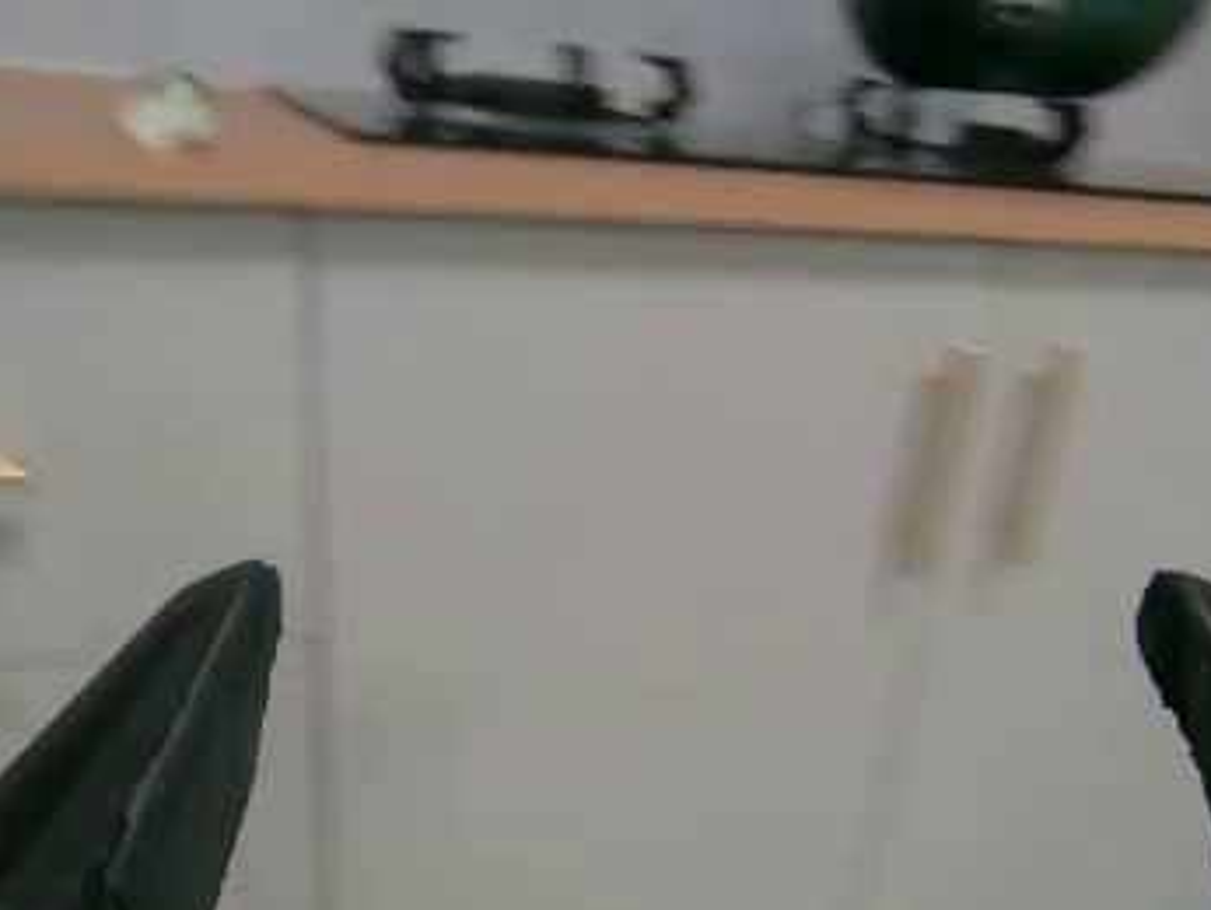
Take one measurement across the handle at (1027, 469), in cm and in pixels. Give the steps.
Physical span ≈ 16.9 cm
Edge pixels: (1003, 562), (1060, 345)
Apparent span = √((1060 − 1003)² + (562 − 345)²) = 224 px
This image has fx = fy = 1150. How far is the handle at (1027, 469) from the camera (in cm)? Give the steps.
Distance = focal length × physical span ÷ apparent span = 1150 × 16.9 ÷ 224 = 86.8 cm
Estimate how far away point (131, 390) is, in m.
0.56
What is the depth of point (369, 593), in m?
0.67
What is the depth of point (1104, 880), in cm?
120.3
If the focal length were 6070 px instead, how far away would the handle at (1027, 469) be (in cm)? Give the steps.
Distance = focal length × physical span ÷ apparent span = 6070 × 16.9 ÷ 224 = 458.0 cm
